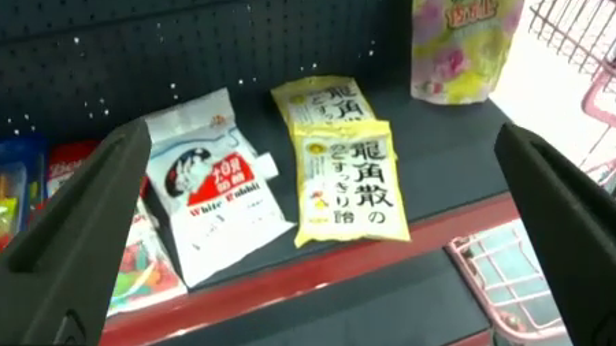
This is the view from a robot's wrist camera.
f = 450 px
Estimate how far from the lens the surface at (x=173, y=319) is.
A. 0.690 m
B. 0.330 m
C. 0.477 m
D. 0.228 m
C
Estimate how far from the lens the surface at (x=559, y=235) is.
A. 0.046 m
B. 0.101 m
B
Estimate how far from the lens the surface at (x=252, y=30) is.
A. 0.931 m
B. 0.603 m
B
